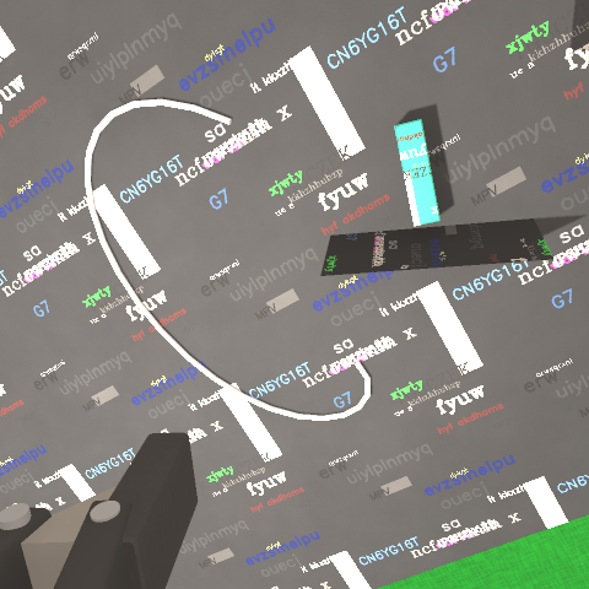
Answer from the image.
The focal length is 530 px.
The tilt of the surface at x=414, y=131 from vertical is 90 deg.
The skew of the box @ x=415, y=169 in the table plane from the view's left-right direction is 75 deg.
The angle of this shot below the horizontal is 69 deg.
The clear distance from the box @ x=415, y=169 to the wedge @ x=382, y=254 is 0.5 centimetres.
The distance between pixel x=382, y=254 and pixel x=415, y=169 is 5.3 centimetres.
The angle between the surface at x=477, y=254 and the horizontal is 74 deg.
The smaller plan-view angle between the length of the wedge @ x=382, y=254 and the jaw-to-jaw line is 4 deg.
